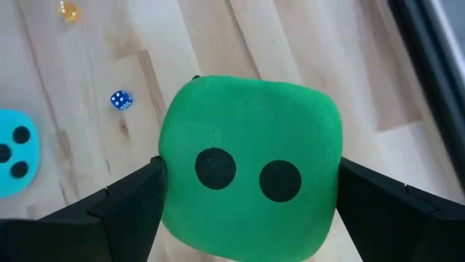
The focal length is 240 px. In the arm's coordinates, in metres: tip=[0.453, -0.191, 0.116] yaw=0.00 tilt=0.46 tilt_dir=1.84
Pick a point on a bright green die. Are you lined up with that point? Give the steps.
Bright green die: at (251, 137)
Where the gripper would land: (254, 170)
Offset right in the picture ≈ -0.001 m
Offset up in the picture ≈ 0.014 m
Picture right, in the arm's axes = (cos(yaw), sin(yaw)) = (cos(0.00), sin(0.00)) = (1.000, 0.000)
Picture up, in the arm's axes = (-sin(yaw), cos(yaw)) = (0.000, 1.000)
Move = offset right × picture right + offset up × picture up = -0.001 × (1.000, 0.000) + 0.014 × (0.000, 1.000) = (-0.001, 0.014) m
Target = tip + move = (0.453, -0.191) + (-0.001, 0.014) = (0.452, -0.177) m
Distance to move = √((-0.001)² + 0.014²) = 0.014 m
Lined up (within 0.02 m)? 0.014 < 0.02, so yes
